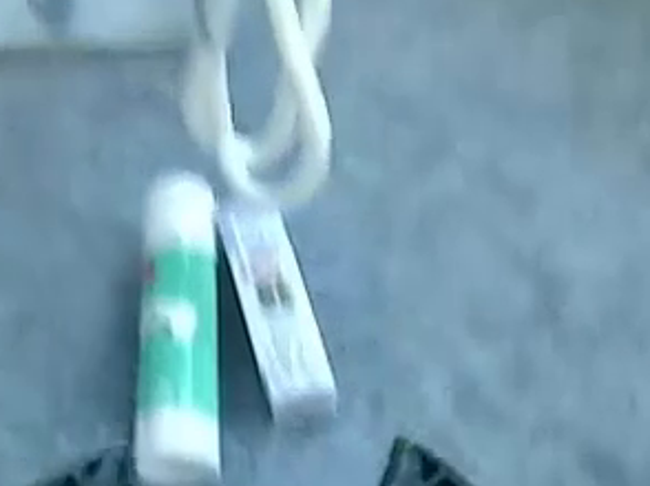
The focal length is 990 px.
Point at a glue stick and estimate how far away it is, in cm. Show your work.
Position in the image: (180, 328)
Edge pixels: (140, 331), (217, 331)
Size in pixels = 217 - 140 = 77 px
True size ≈ 1.9 cm
Depth = focal length * true size / size in pixels = 990 * 1.9 / 77 = 24.4 cm
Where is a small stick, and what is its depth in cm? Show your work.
Position in the image: (275, 317)
Edge pixels: (244, 316), (307, 298)
Size in pixels = sqrt((307 - 244)^2 + (316 - 298)^2) = 66 px
True size ≈ 1.6 cm
Depth = focal length * true size / size in pixels = 990 * 1.6 / 66 = 24.0 cm
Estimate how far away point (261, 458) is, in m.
0.233
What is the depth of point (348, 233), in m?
0.266
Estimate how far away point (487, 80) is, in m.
0.290
